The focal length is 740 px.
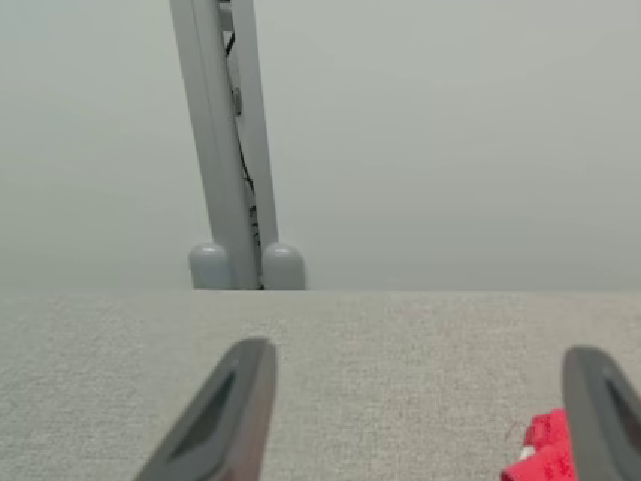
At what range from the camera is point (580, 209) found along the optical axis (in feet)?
2.140

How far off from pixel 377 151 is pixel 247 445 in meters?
0.587

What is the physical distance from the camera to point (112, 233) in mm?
741

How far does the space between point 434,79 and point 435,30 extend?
0.130 ft

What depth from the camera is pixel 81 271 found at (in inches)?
30.12

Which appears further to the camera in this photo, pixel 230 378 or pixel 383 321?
pixel 383 321

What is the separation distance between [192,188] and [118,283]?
0.137 m

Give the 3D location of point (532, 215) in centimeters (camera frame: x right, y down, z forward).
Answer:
(19.7, -2.5, 66.4)

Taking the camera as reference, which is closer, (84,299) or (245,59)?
(84,299)

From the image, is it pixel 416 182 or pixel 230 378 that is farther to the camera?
pixel 416 182

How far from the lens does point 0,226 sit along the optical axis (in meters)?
0.755

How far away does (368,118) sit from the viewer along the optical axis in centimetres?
65.2

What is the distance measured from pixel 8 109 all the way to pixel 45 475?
1.609ft

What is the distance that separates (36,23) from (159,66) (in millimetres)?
103

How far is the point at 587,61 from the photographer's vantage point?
0.595 meters

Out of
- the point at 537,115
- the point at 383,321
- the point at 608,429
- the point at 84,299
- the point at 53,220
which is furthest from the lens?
the point at 53,220

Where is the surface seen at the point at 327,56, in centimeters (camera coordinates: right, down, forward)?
(0.9, -15.3, 63.4)

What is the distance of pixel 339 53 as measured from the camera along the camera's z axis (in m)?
0.631

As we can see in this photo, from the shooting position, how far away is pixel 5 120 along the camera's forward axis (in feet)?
2.316

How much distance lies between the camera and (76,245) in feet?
2.465

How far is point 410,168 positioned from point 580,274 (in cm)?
19.5

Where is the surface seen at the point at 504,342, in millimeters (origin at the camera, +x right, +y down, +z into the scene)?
(91, 50, 350)

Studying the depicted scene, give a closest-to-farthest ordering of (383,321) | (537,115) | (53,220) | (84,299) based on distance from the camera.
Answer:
(383,321)
(84,299)
(537,115)
(53,220)
